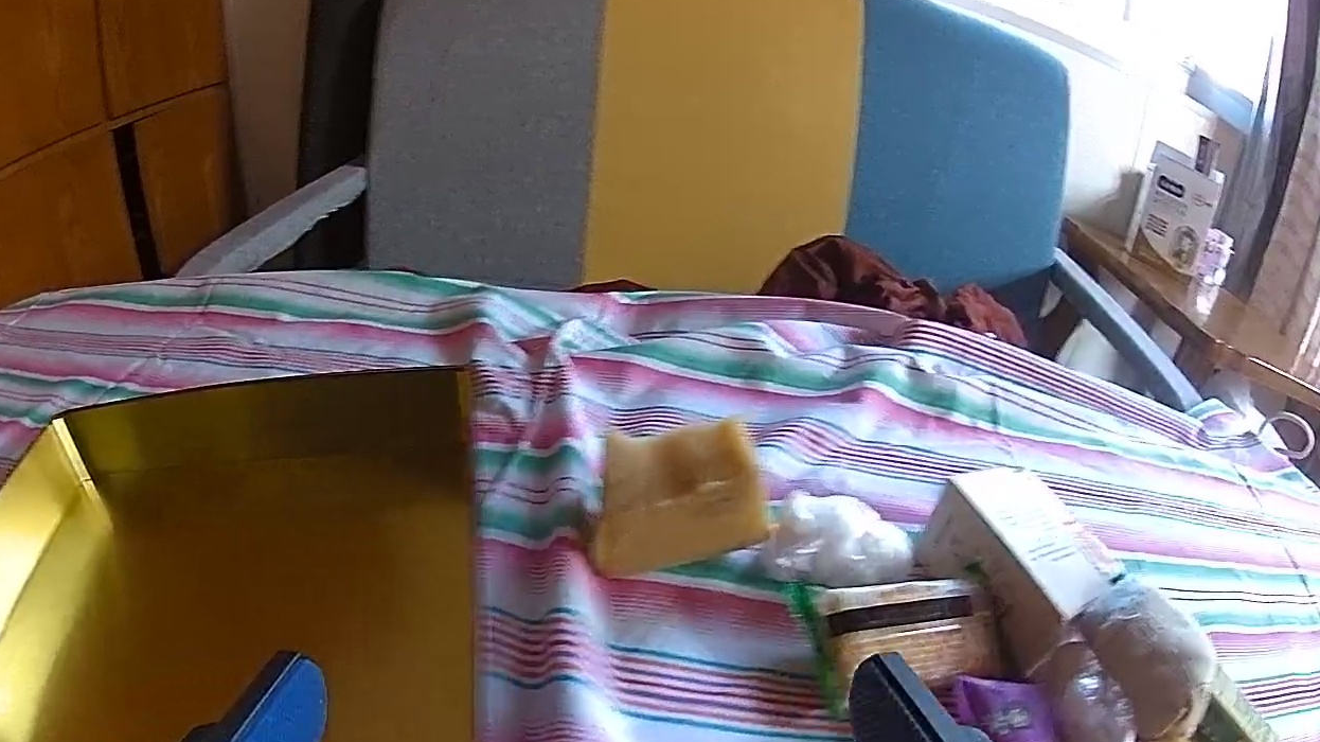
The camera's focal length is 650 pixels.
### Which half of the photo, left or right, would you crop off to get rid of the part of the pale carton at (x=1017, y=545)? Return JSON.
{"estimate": "right"}

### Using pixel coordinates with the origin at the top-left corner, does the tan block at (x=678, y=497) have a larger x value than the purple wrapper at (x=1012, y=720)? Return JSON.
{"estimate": "no"}

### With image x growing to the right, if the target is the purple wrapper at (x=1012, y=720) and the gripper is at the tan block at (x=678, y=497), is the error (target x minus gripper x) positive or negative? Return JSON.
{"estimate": "positive"}

